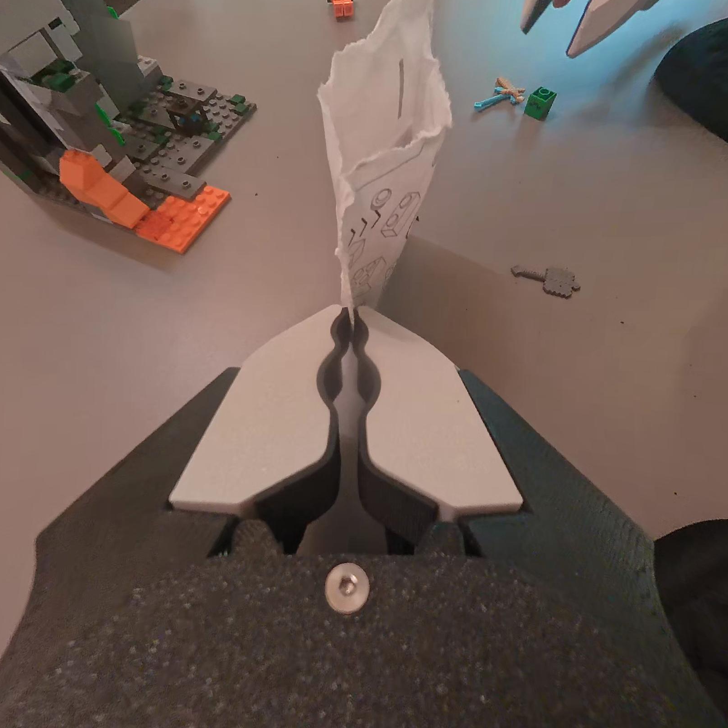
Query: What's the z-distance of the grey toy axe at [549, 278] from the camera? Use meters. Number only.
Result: 0.183
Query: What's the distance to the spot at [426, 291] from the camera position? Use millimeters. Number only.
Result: 184
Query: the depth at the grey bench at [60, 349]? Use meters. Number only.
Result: 0.176
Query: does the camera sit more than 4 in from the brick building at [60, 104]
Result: yes
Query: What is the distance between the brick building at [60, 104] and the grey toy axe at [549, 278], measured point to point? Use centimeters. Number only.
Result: 23.9
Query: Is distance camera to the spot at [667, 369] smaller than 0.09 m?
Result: no
